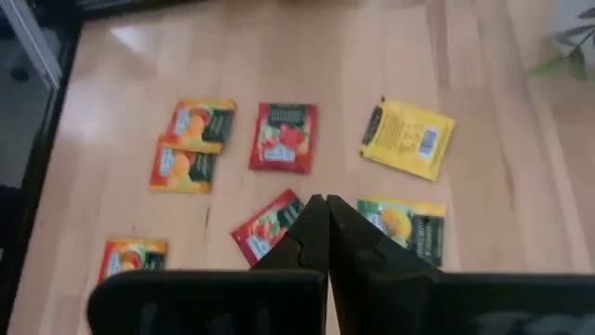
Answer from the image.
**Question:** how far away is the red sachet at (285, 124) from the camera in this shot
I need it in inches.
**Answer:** 12.6 in

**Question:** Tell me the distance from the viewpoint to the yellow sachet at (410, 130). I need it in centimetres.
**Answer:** 28.9 cm

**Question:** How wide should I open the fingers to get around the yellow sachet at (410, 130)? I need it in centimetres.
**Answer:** 7.3 cm

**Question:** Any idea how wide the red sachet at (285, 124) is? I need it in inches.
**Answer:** 2.5 in

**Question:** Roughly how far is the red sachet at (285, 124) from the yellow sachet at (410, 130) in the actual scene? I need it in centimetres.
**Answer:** 12.5 cm

